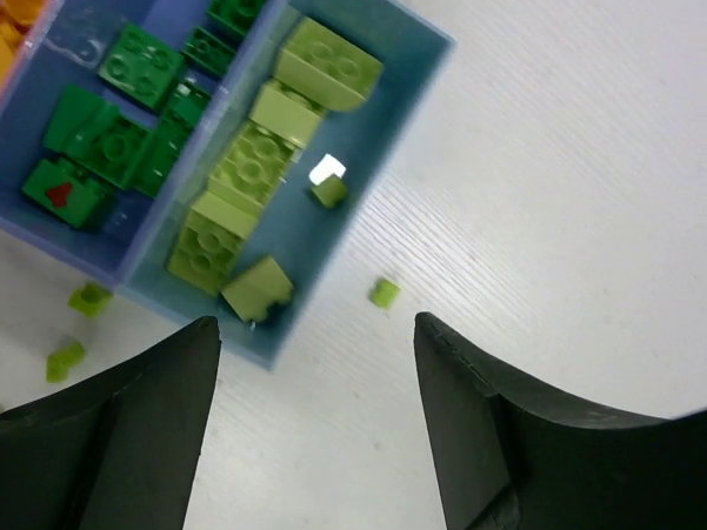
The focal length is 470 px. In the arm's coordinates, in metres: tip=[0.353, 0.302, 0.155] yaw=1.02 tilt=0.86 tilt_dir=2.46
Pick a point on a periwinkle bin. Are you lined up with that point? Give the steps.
Periwinkle bin: pixel (368, 126)
Going straight down, the gripper lands at: (303, 304)
Gap right in the picture ≈ 0.045 m
Gap up in the picture ≈ 0.095 m
Picture right, in the arm's axes = (cos(yaw), sin(yaw)) = (cos(1.02), sin(1.02)) = (0.523, 0.852)
Picture up, in the arm's axes = (-sin(yaw), cos(yaw)) = (-0.852, 0.523)
Move = gap right × picture right + gap up × picture up = 0.045 × (0.523, 0.852) + 0.095 × (-0.852, 0.523) = (-0.057, 0.088) m
New position = tip + move = (0.353, 0.302) + (-0.057, 0.088) = (0.296, 0.390) m
Distance to move = √((-0.057)² + 0.088²) = 0.105 m
Lined up (within 0.02 m)? 0.105 ≥ 0.02, so no
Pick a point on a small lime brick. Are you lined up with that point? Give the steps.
Small lime brick: pixel (91, 299)
Going straight down, the gripper lands at: (303, 304)
Gap right in the picture ≈ -0.110 m
Gap up in the picture ≈ -0.001 m
Picture right, in the arm's axes = (cos(yaw), sin(yaw)) = (cos(1.02), sin(1.02)) = (0.523, 0.852)
Picture up, in the arm's axes = (-sin(yaw), cos(yaw)) = (-0.852, 0.523)
Move = gap right × picture right + gap up × picture up = -0.110 × (0.523, 0.852) + (-0.001) × (-0.852, 0.523) = (-0.057, -0.094) m
New position = tip + move = (0.353, 0.302) + (-0.057, -0.094) = (0.296, 0.208) m
Distance to move = √((-0.057)² + (-0.094)²) = 0.110 m
Lined up (within 0.02 m)? 0.110 ≥ 0.02, so no
